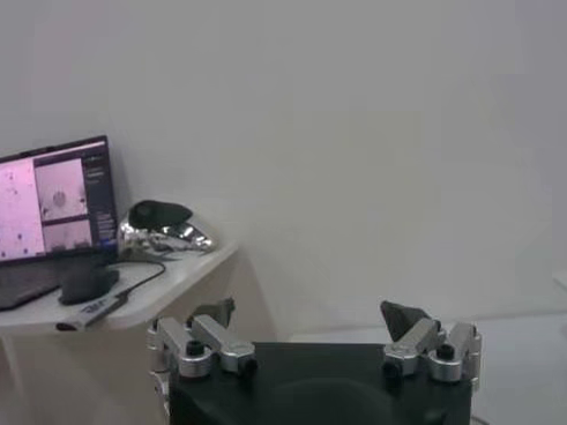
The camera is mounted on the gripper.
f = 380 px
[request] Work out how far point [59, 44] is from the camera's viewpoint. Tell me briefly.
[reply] I'd estimate 833 millimeters.
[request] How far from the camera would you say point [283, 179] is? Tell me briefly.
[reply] It's roughly 746 millimeters from the lens.
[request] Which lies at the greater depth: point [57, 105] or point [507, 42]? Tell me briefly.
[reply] point [57, 105]
